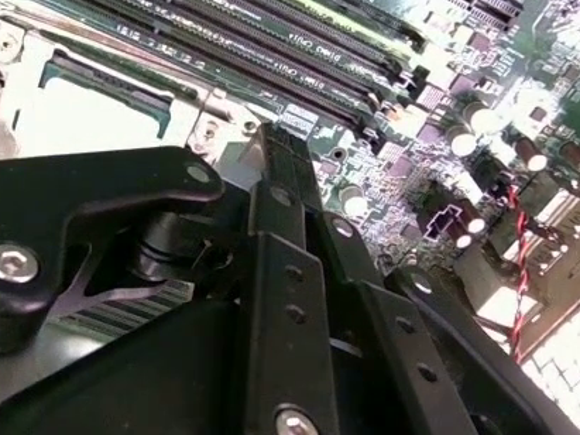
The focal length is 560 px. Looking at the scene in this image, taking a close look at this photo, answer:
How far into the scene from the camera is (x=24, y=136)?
0.176 m

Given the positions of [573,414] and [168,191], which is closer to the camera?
[168,191]

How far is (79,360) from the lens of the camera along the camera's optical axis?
0.225 feet

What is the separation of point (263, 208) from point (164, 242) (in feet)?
0.070

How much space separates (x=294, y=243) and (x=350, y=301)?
1.5 centimetres

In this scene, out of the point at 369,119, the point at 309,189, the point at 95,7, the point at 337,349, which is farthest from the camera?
the point at 369,119

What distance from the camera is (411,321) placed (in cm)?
9.9

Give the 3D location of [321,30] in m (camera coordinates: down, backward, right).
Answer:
(-0.057, -0.171, 0.009)

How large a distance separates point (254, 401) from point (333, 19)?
0.438ft

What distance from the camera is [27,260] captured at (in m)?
0.071

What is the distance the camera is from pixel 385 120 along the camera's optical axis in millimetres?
175

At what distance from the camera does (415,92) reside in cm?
16.9

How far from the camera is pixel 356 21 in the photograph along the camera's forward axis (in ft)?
0.561

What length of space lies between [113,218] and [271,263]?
0.028 metres

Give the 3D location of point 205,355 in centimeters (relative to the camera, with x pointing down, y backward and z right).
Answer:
(1.9, -7.8, -1.2)

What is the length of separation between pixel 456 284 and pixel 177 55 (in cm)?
13.1

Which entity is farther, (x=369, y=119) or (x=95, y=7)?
(x=369, y=119)

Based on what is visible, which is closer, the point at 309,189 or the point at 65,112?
the point at 309,189

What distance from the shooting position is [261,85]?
179 millimetres

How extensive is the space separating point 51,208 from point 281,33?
0.109 metres

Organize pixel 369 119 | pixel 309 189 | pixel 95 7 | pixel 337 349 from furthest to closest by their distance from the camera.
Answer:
pixel 369 119 > pixel 95 7 > pixel 309 189 > pixel 337 349

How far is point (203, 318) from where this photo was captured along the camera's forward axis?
0.275ft

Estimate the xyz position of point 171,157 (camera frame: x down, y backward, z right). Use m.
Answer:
(-0.012, -0.113, -0.025)
